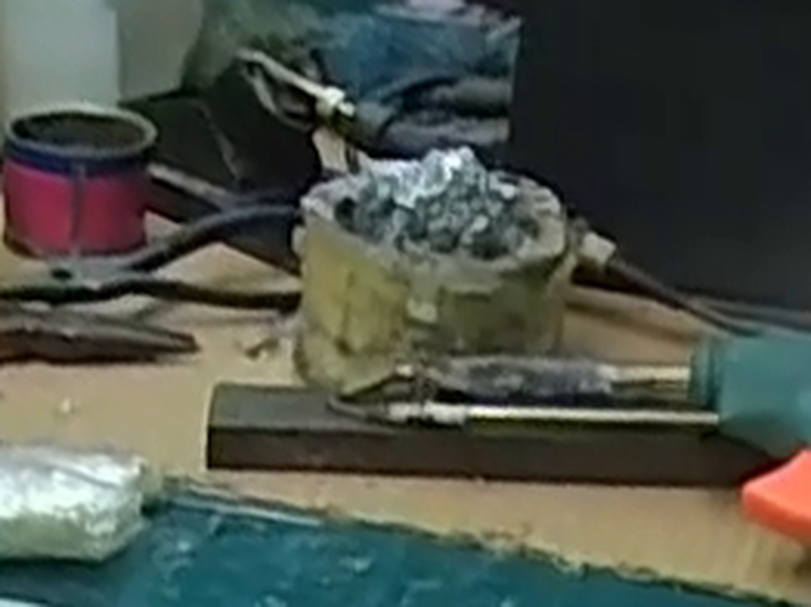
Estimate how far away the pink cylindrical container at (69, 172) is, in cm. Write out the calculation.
Edge pixels: (0, 181), (148, 181)
Physical span ≈ 5.6 cm
Span in pixels = 148 − 0 = 148 px
Focal length ≈ 1850 px
Depth = focal length × physical span / span in pixels = 1850 × 5.6 / 148 = 70.0 cm
